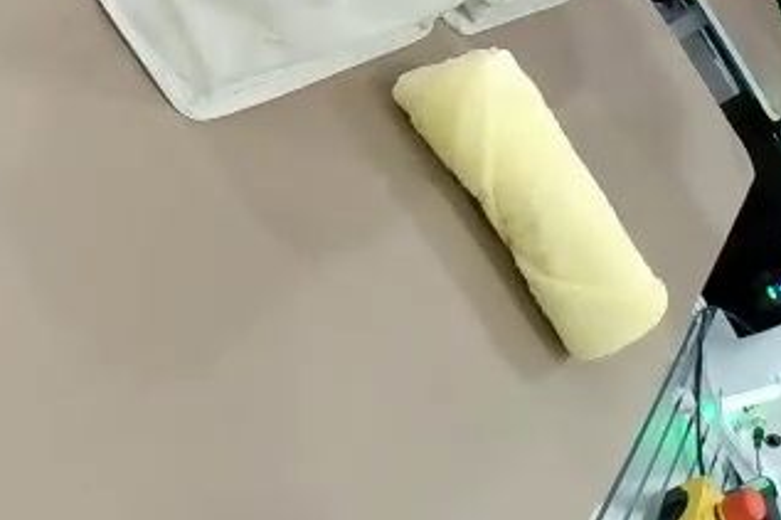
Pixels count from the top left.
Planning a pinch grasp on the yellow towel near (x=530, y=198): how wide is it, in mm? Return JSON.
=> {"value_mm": 70}
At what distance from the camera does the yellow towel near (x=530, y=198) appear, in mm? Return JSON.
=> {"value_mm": 551}
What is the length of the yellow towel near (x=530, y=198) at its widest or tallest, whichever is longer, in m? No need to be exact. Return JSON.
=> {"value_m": 0.21}
